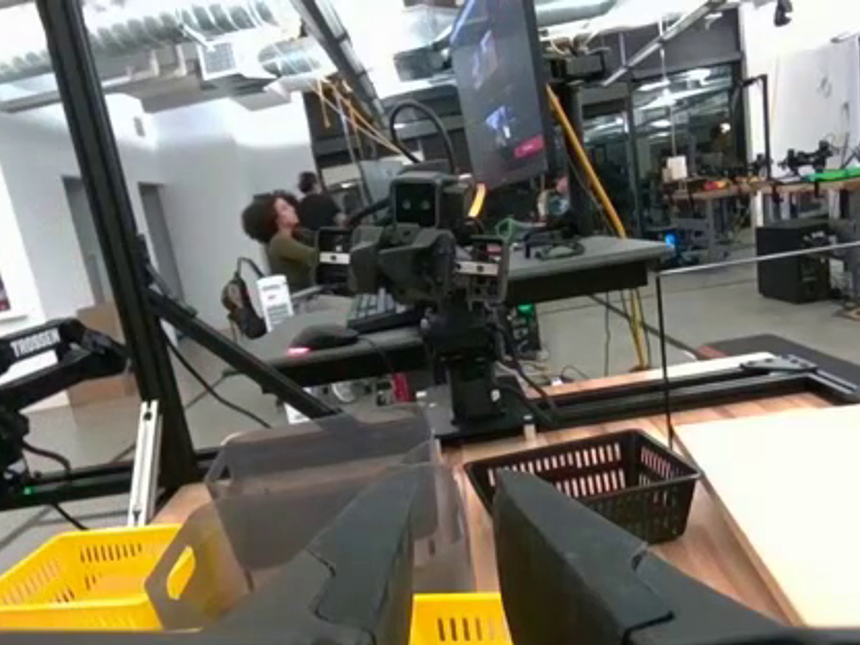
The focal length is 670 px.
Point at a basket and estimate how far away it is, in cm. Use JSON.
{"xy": [615, 470], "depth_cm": 57.6}
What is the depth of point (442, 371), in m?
0.78
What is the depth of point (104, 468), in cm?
84.9
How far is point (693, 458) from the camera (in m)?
0.52
